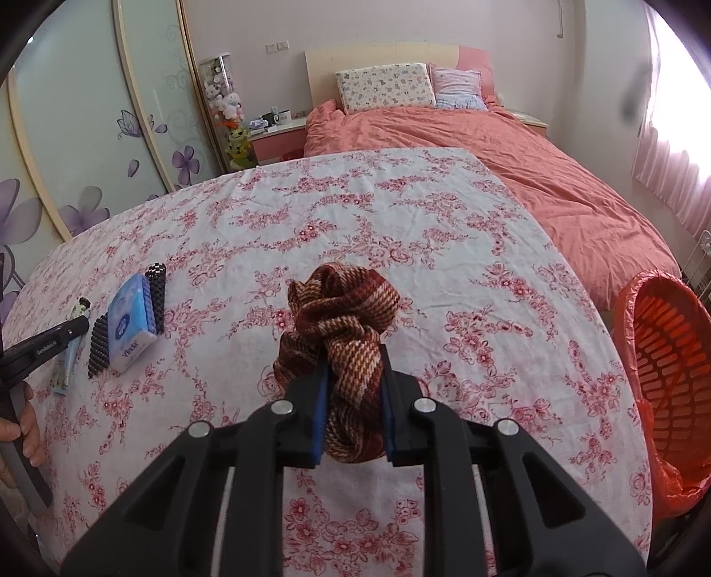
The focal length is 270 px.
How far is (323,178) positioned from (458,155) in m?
0.199

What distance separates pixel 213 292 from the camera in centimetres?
20.0

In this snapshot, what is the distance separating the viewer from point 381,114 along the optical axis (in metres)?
1.450

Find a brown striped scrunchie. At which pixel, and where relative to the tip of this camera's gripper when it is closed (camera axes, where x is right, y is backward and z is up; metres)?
[342,320], offset (-0.006, 0.019, 0.024)

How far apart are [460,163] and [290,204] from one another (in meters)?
0.229

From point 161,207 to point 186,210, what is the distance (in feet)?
0.298

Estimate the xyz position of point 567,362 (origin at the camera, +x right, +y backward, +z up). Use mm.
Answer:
(135, -129, -46)

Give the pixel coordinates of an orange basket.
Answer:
(667,368)

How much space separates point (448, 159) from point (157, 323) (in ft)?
1.260

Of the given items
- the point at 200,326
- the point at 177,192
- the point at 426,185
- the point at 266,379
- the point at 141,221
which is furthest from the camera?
the point at 177,192

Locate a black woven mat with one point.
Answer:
[100, 346]

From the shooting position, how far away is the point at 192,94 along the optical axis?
1.410m

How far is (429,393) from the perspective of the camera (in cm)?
13.3

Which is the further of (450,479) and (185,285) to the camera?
(185,285)

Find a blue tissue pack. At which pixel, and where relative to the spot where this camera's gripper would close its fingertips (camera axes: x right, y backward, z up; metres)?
(131, 328), offset (-0.161, -0.018, 0.009)

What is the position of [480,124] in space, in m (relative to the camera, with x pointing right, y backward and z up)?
(0.758, -1.297, 0.994)

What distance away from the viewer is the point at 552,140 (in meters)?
1.988

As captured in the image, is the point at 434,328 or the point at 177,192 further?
the point at 177,192

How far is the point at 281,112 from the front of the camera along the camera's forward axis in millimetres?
1701

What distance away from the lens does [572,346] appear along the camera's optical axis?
0.442 ft

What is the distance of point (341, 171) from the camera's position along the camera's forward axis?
321 mm
